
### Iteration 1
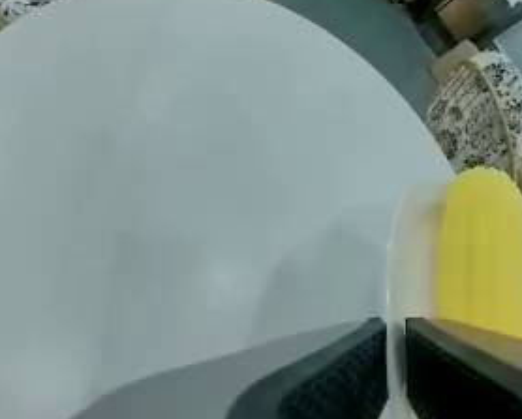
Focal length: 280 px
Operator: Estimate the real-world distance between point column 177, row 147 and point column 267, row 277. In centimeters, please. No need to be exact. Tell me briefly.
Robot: About 9 cm, straight-line.
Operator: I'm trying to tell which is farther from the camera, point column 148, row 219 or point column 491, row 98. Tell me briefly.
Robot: Farther: point column 491, row 98
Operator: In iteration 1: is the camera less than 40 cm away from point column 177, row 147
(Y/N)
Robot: Y

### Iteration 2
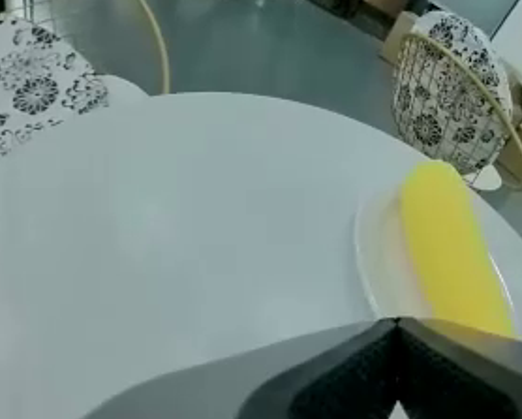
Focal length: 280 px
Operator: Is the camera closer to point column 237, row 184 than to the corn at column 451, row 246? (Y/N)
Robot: N
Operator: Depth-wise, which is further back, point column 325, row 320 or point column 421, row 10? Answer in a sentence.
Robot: Point column 421, row 10 is more distant.
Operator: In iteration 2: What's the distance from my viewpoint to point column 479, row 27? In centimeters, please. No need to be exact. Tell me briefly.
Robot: Around 203 cm.
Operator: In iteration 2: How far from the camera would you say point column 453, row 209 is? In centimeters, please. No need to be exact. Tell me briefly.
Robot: Close to 16 cm.
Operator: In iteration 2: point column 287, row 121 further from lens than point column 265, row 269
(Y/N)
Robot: Y
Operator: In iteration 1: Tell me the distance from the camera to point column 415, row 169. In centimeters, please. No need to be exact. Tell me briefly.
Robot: Approximately 28 cm.
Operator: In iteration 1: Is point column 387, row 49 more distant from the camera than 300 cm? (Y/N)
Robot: N
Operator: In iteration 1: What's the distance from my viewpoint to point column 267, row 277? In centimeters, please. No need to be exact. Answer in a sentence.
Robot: The depth is 17 cm.
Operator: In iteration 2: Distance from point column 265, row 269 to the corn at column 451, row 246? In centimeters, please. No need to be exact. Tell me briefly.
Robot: approx 12 cm
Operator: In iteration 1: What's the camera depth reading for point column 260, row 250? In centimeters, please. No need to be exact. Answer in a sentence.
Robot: The camera is 17 cm from point column 260, row 250.
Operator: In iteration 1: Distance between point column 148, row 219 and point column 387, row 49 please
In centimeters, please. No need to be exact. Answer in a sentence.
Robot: I'd say 267 cm.
